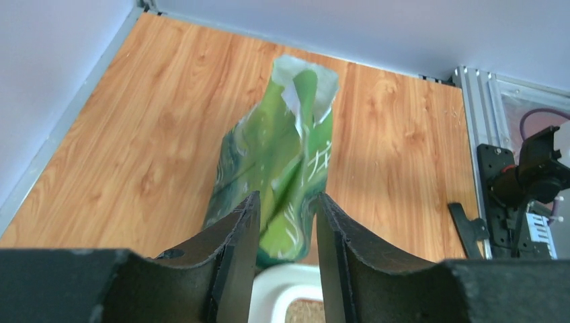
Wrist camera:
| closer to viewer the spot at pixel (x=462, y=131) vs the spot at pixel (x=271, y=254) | the spot at pixel (x=271, y=254) |
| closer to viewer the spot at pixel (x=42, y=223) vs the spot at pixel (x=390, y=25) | the spot at pixel (x=42, y=223) |
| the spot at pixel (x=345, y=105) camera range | 57.2 centimeters |
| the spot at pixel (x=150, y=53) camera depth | 55.8 centimeters |
